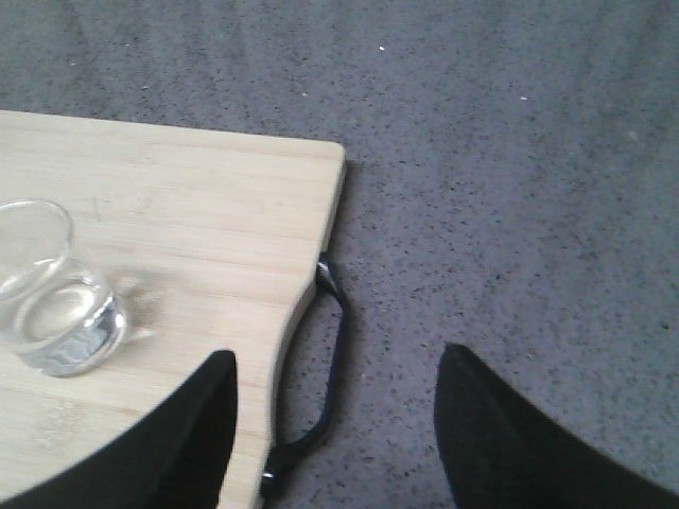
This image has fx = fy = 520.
In the photo, the black strap handle located at <286, 455> is found to the left of the gripper.
The forward distance from the fingertips along the gripper's pointing direction to the black strap handle located at <286, 455> is 6.0 cm.
